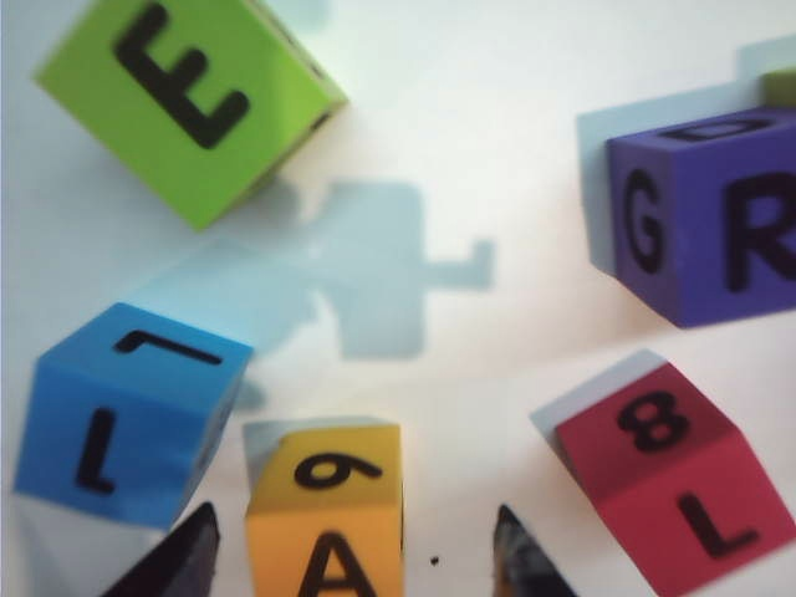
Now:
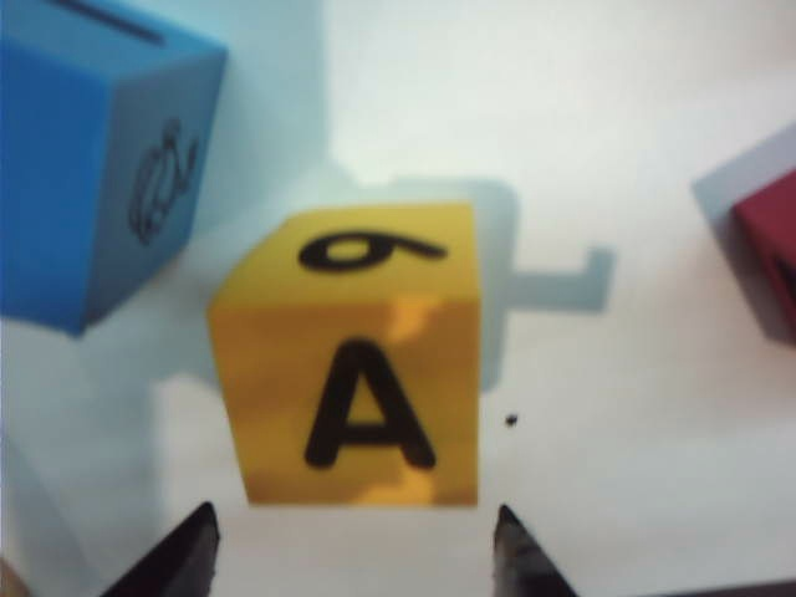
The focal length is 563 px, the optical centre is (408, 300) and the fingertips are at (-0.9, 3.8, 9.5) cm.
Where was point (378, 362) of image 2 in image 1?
[342, 544]
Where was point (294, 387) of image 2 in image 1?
[291, 561]
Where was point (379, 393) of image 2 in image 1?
[343, 560]
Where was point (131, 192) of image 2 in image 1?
[200, 451]
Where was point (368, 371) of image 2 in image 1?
[336, 548]
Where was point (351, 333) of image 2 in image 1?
[326, 528]
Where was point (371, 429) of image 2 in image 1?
[337, 581]
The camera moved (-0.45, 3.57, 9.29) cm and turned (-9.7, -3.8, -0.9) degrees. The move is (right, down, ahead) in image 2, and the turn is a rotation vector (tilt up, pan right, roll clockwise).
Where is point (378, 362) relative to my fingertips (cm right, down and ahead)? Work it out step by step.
Same point in image 1: (342, 544)
Lens distortion: small
Corrected for the turn = (342, 544) rotated by (9.7, 3.8, 0.9) degrees = (379, 436)
Disparity in y = 436 - 362 = 74 px
Pixels from centre = 436 - 300 = 136 px
Depth = (focal length · move down - pixels from centre · move ahead) / disparity = (563 · 3.57 - 136 · 9.29) / 74 = (2009.91 - 1263.44) / 74 = 746.47 / 74 = 10.1 cm
Right of the camera = (x - centre x) · depth / focal length = (378 - 408) · 10.1 / 563 = -0.5 cm
Down from the camera = (y - centre y) · depth / focal length = (362 - 300) · 10.1 / 563 = 1.1 cm
Offset = (right, down, depth) - fingertips = (-0.5, 1.1, 10.1) - (-0.9, 3.8, 9.5) = (0.4, -2.7, 0.6) cm
Between the fingers? no
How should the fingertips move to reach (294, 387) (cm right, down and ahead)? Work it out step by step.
Same point in image 1: (291, 561)
Lens distortion: small
Corrected for the turn = (291, 561) rotated by (9.7, 3.8, 0.9) degrees = (332, 449)
Disparity in y = 449 - 387 = 62 px
Pixels from centre = 449 - 300 = 149 px
Depth = (focal length · move down - pixels from centre · move ahead) / disparity = (563 · 3.57 - 149 · 9.29) / 62 = (2009.91 - 1384.21) / 62 = 625.7 / 62 = 10.1 cm
Right of the camera = (x - centre x) · depth / focal length = (294 - 408) · 10.1 / 563 = -2.0 cm
Down from the camera = (y - centre y) · depth / focal length = (387 - 300) · 10.1 / 563 = 1.6 cm
Offset = (right, down, depth) - fingertips = (-2.0, 1.6, 10.1) - (-0.9, 3.8, 9.5) = (-1.1, -2.2, 0.6) cm
Between the fingers? no
